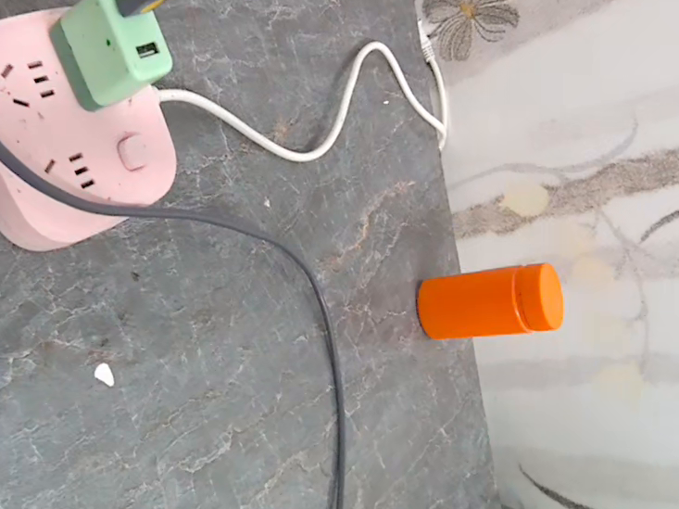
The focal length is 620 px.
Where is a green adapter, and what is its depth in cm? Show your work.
Location: (111, 50)
Edge pixels: (62, 64), (156, 23)
Span in pixels = √((156 - 62)² + (64 - 23)²) = 103 px
True span ≈ 4.8 cm
Depth = focal length · true span / span in pixels = 620 · 4.8 / 103 = 28.9 cm
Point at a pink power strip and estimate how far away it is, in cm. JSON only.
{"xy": [106, 155], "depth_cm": 30.3}
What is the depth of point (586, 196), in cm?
63.1
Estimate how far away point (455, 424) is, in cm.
57.8
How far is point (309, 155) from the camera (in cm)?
46.9
